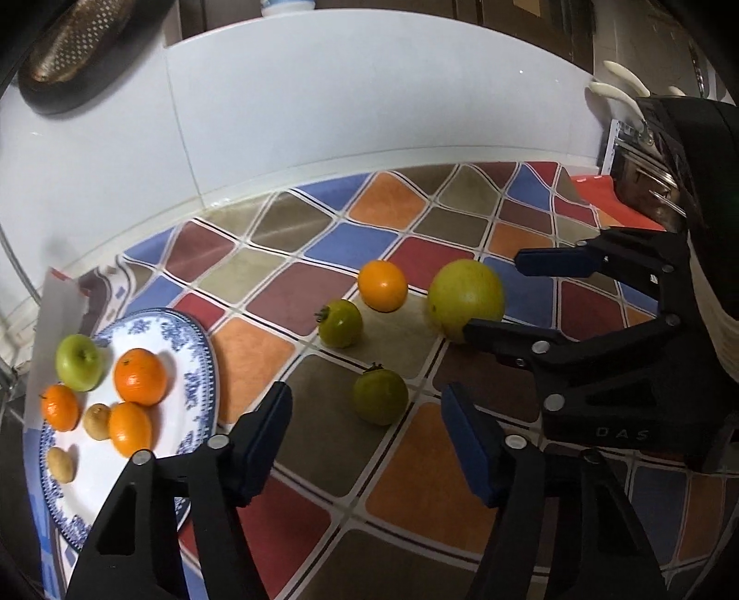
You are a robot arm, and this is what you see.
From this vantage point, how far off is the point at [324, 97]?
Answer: 23.2 cm
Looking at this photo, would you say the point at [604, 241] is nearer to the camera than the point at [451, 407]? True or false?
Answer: false
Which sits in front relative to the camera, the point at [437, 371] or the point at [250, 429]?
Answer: the point at [250, 429]
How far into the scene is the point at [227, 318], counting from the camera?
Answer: 20.4 cm
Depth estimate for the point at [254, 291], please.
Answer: 22.4 cm
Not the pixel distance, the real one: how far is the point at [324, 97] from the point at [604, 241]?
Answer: 28.4 cm
